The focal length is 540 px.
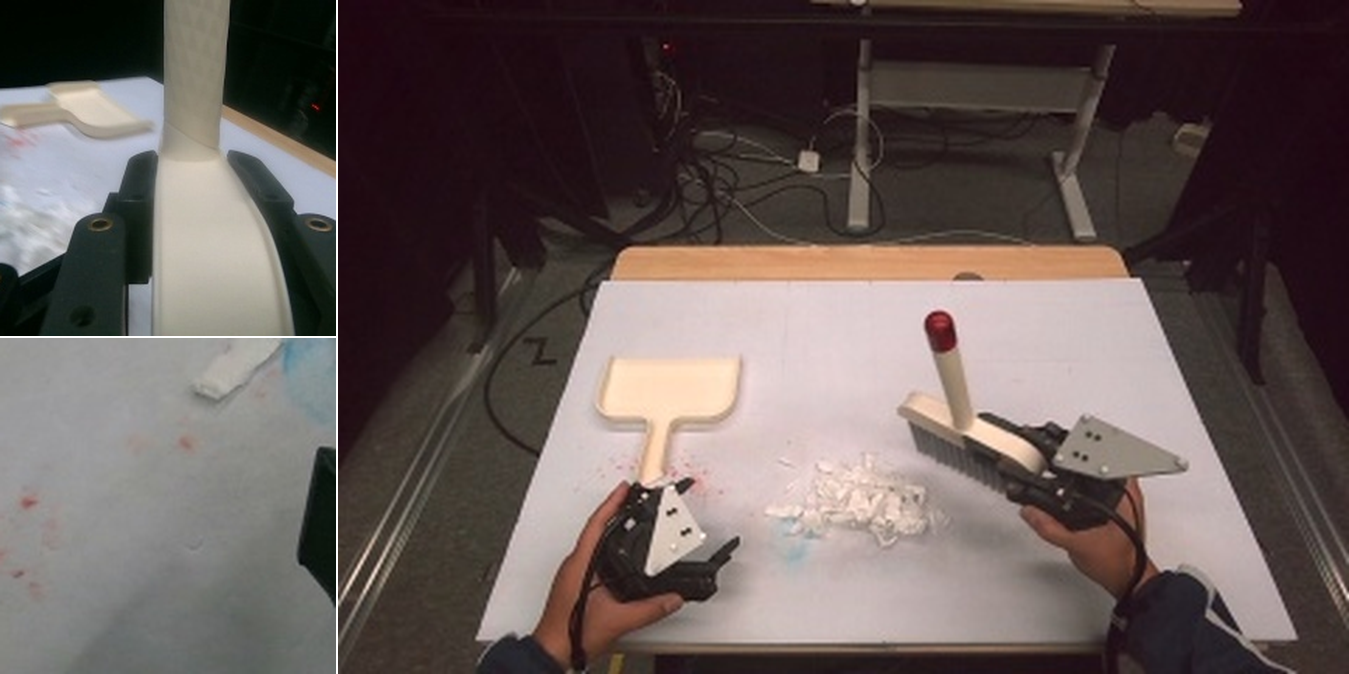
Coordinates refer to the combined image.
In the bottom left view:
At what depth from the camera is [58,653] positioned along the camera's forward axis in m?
0.12

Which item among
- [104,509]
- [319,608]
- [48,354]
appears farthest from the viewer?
[48,354]

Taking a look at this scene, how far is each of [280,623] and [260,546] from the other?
18 millimetres

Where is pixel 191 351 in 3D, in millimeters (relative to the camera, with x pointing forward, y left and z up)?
(160, -6, 45)

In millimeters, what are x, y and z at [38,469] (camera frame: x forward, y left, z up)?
(150, 37, 10)

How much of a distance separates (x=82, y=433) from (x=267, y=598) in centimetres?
6.9

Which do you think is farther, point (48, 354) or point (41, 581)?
point (48, 354)

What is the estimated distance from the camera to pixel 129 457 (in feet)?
0.48

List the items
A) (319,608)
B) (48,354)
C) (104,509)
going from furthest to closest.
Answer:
(48,354), (104,509), (319,608)

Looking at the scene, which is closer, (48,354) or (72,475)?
(72,475)

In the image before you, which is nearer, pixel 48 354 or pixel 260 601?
pixel 260 601

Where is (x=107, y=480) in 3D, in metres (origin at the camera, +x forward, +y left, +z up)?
(0.145, 0.017, 0.007)

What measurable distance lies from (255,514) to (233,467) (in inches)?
0.56

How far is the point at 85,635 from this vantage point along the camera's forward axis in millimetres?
126

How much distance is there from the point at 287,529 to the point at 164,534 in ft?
0.09

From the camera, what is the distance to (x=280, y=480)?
0.448 feet

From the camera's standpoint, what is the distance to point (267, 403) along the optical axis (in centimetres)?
14.7

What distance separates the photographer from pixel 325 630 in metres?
0.12

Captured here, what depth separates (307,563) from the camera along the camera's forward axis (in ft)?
0.34

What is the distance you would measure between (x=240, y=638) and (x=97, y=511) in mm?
48

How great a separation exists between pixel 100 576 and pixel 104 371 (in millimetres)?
66

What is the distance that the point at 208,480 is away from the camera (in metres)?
0.14

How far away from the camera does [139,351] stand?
0.16 m
